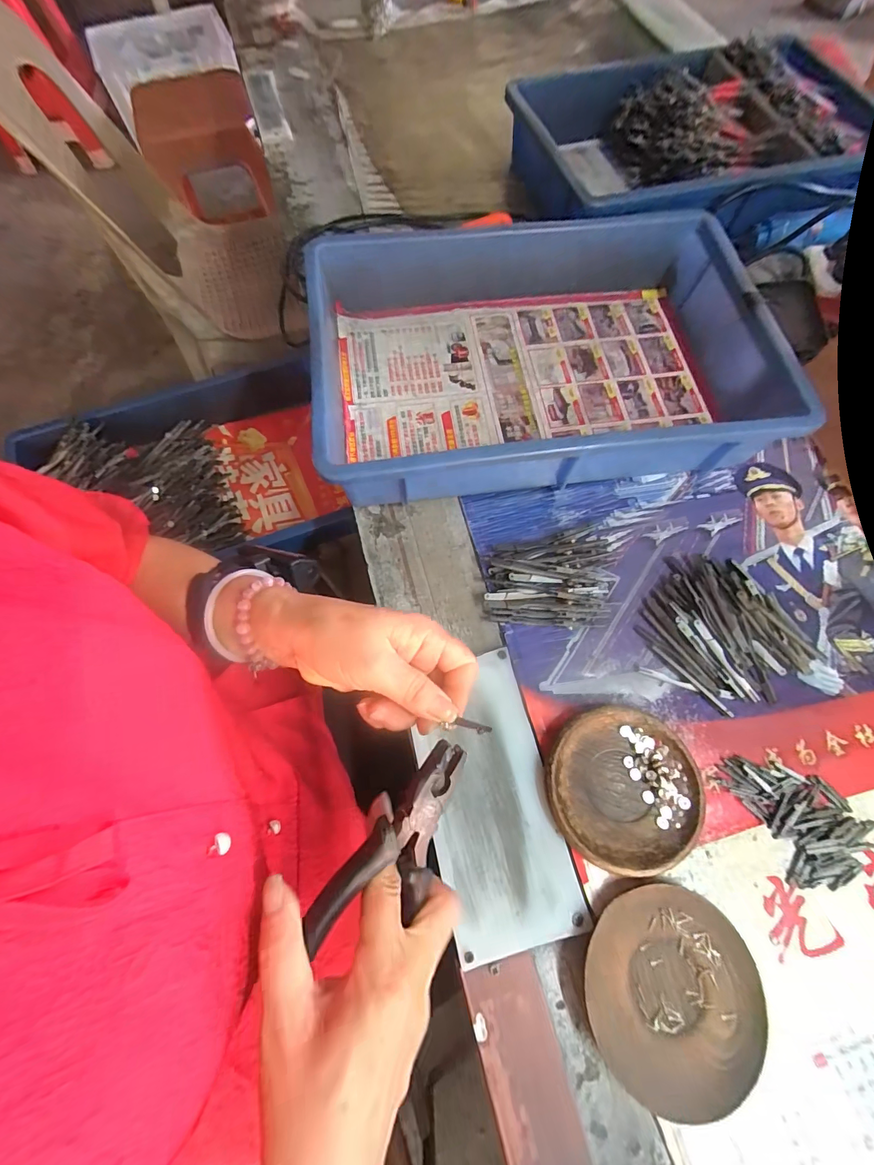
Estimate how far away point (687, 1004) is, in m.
0.266
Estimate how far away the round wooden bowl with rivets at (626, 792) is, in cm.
31.4
